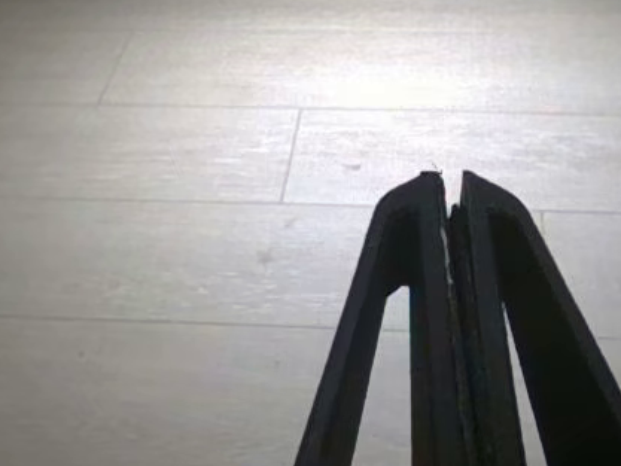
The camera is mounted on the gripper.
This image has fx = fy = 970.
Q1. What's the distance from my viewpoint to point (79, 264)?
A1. 1.130m

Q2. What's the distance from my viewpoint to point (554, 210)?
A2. 1.127m

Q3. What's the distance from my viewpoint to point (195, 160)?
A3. 1.257m

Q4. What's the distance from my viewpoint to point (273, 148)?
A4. 1.262m

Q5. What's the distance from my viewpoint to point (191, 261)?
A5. 1.118m

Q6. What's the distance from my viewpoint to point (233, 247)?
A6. 1.129m

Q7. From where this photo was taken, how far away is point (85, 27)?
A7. 1.512m

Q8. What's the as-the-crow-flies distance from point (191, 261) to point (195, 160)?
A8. 0.189m

